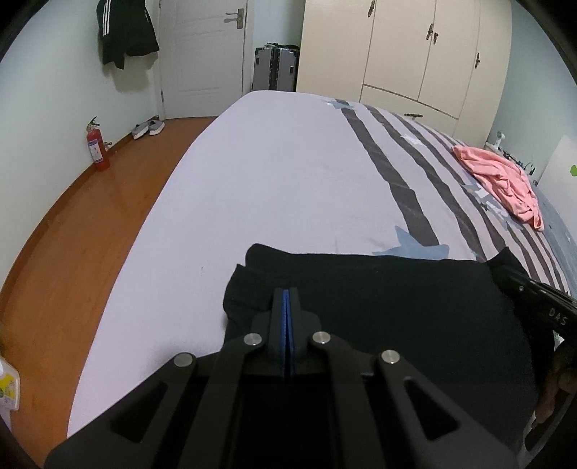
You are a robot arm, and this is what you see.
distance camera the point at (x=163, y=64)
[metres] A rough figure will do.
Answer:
1.31
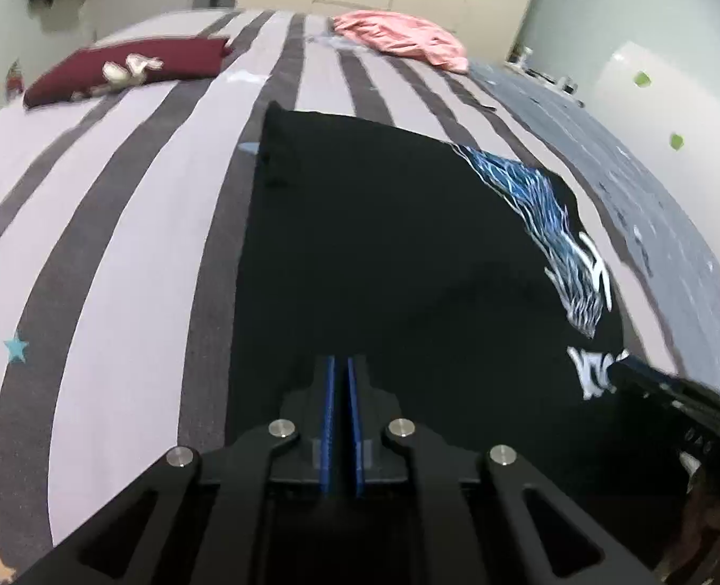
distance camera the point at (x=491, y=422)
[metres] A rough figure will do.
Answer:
0.12
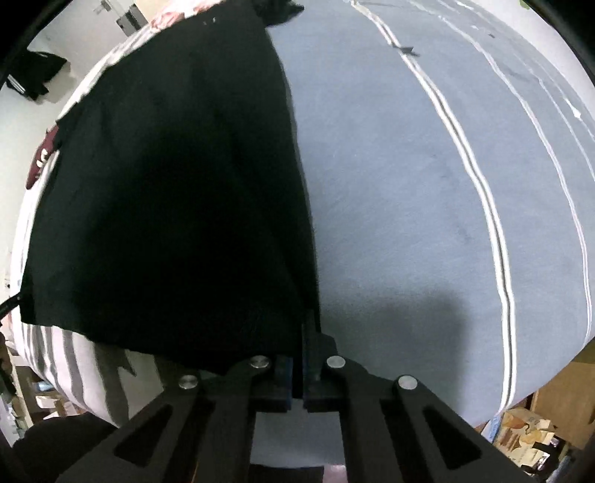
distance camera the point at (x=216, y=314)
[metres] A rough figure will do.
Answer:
0.13
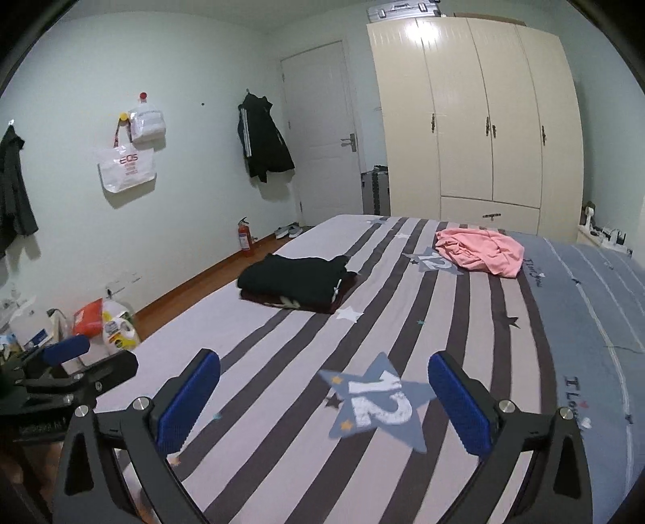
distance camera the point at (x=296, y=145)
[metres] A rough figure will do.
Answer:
2.54
